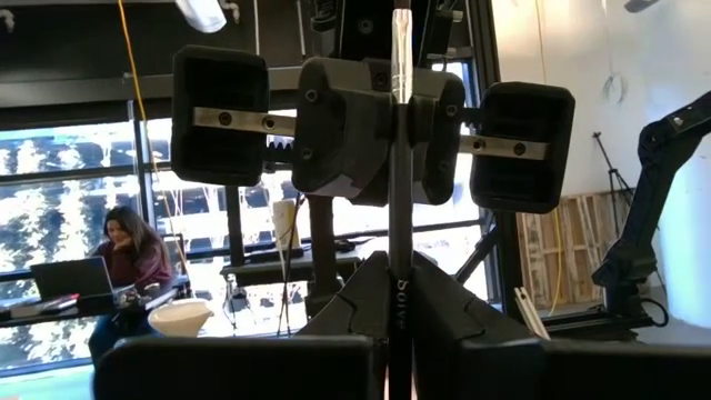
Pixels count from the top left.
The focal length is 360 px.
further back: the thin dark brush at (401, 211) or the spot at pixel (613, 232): spot at pixel (613, 232)
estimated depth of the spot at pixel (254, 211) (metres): 2.8
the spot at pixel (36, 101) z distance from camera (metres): 2.9
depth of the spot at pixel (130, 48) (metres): 2.9
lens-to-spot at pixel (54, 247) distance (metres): 3.0
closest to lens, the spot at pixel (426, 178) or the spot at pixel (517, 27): spot at pixel (426, 178)
